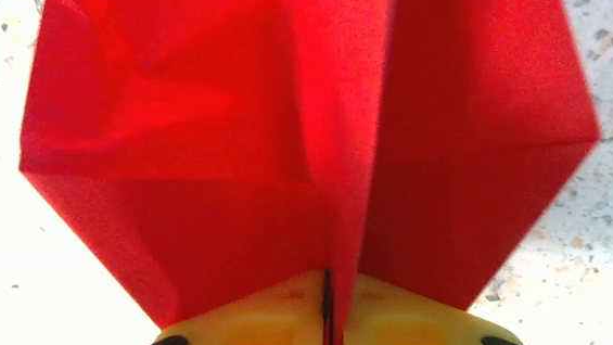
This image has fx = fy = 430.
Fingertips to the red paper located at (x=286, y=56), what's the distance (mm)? 52
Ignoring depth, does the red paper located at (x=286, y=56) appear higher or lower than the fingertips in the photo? higher
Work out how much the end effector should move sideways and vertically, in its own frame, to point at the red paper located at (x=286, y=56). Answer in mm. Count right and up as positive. -10, 47
